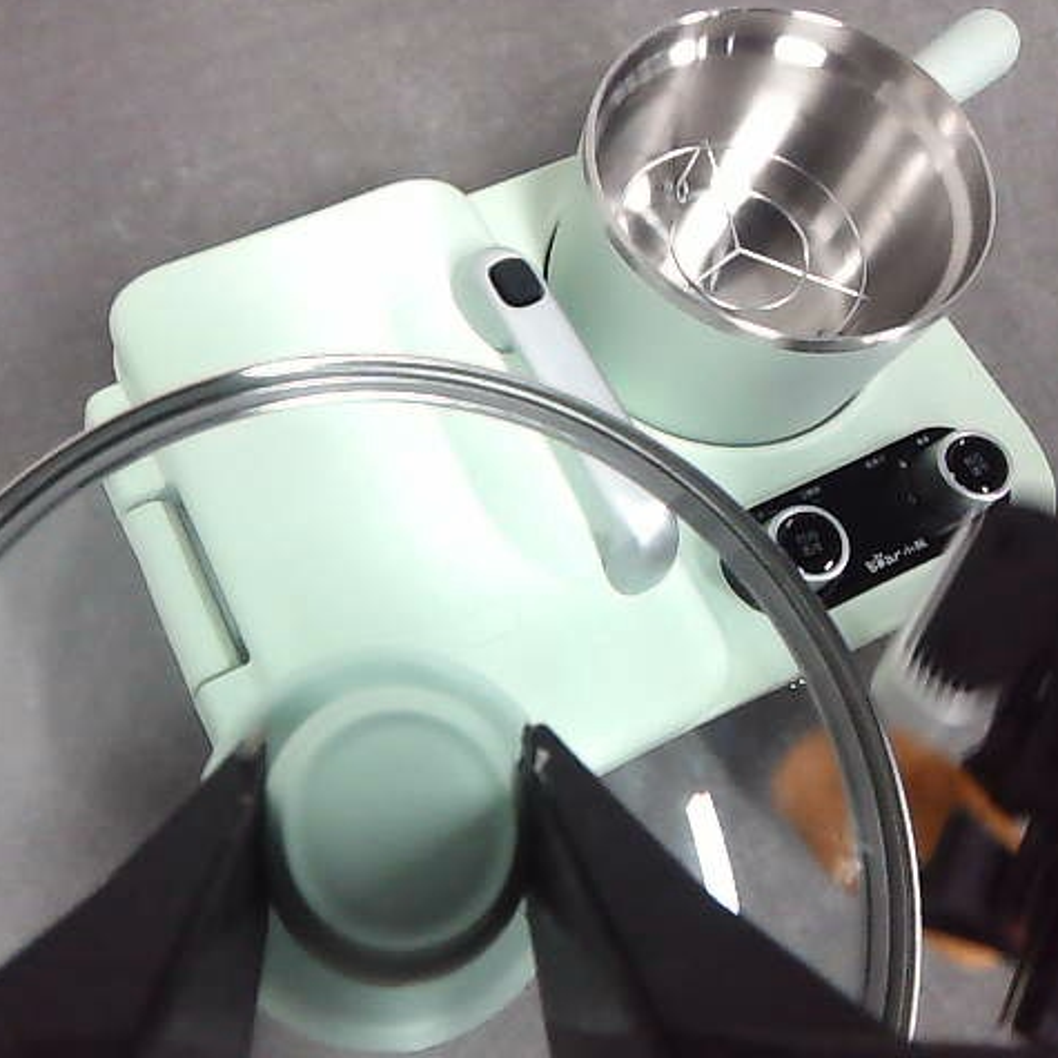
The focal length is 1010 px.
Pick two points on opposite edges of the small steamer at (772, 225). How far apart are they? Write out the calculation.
True size ≈ 15.8 cm
Edge pixels: (562, 224), (990, 228)
Apparent size = √((990 − 562)² + (228 − 224)²) = 428 px
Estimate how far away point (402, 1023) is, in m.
0.117
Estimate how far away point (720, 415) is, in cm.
41.1
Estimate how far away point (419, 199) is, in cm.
43.3
